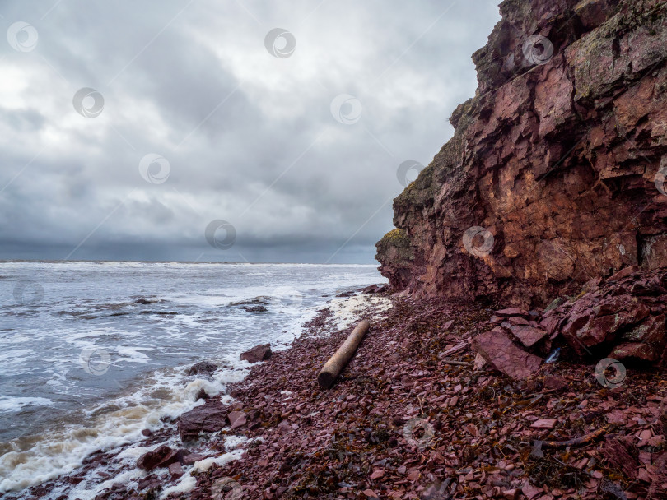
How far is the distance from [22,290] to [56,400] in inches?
1512

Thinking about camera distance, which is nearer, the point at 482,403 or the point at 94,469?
the point at 482,403

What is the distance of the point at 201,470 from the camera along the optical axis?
6.23 metres

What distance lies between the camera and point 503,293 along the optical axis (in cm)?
1214

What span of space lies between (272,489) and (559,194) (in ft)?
32.9

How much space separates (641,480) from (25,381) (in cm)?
1652

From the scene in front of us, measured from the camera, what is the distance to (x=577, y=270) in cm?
913

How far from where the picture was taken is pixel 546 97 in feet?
29.6

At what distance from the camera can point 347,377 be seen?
928 cm

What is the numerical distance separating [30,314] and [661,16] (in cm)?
3474

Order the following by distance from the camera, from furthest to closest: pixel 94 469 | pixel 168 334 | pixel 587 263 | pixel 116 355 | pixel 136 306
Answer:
pixel 136 306
pixel 168 334
pixel 116 355
pixel 587 263
pixel 94 469

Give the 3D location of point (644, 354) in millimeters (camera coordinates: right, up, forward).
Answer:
(4927, -1651, 5082)

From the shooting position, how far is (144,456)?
22.3 ft

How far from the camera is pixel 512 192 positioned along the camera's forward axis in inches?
424

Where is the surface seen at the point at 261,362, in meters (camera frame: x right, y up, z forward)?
(-3.08, -4.80, 13.69)

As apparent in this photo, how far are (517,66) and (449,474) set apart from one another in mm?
11771

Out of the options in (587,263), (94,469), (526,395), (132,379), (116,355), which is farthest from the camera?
(116,355)

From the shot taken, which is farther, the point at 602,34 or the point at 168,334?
the point at 168,334

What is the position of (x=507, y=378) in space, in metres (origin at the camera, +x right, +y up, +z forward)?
(3.34, -2.47, 6.15)

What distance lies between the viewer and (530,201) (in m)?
10.1

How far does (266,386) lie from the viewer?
34.0 feet

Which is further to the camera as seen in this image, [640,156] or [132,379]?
[132,379]

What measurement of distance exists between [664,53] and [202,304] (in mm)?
32698
